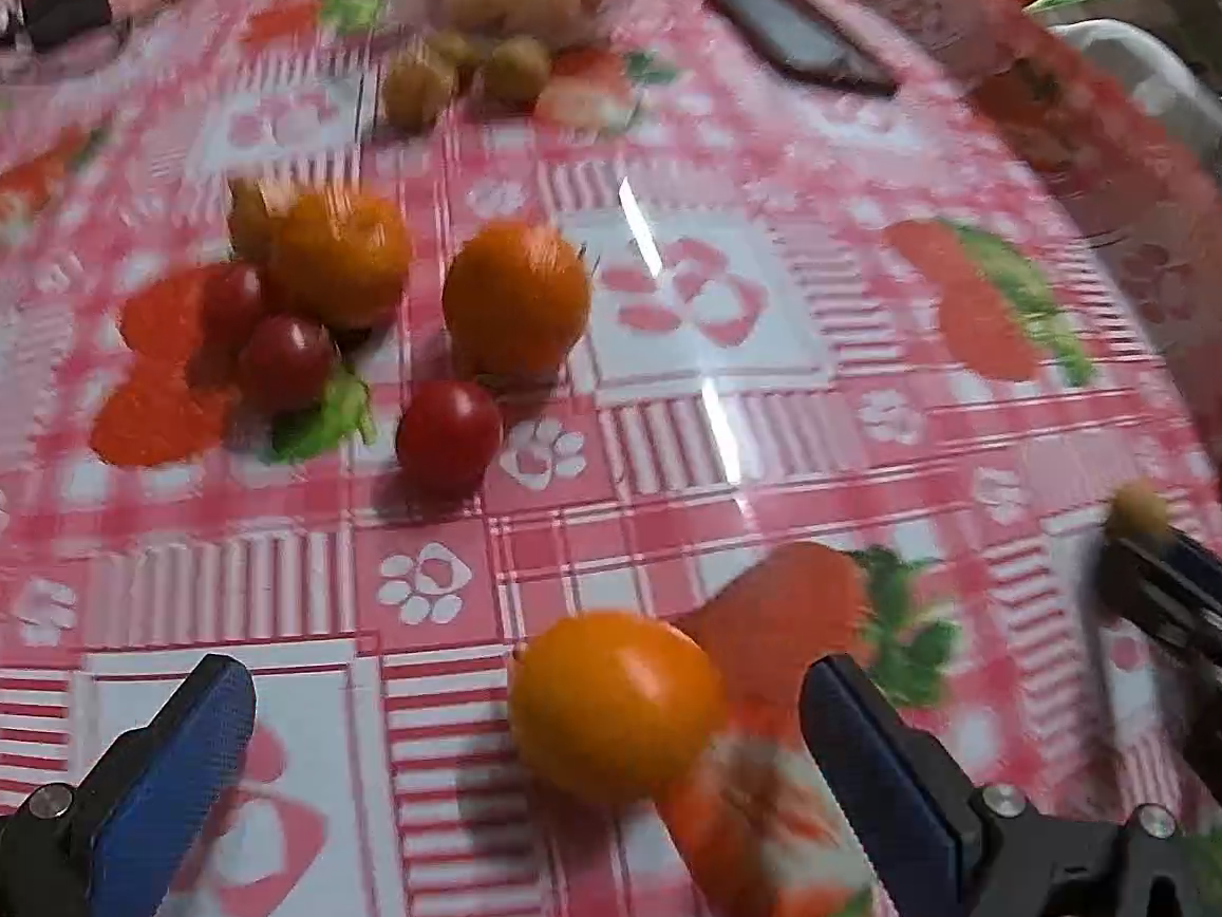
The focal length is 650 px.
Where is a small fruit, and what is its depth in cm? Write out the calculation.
Position in the image: (449, 429)
Edge pixels: (430, 491), (466, 382)
Apparent span = sqrt((466 - 430)**2 + (491 - 382)**2) = 115 px
Physical span ~ 2.4 cm
Depth = focal length * physical span / apparent span = 650 * 2.4 / 115 = 13.6 cm
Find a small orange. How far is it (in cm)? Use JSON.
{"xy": [338, 267], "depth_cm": 14.2}
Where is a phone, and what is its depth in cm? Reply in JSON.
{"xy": [772, 15], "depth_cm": 27.0}
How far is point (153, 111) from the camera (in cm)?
22.9
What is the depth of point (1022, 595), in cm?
13.2
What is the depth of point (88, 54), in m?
0.284
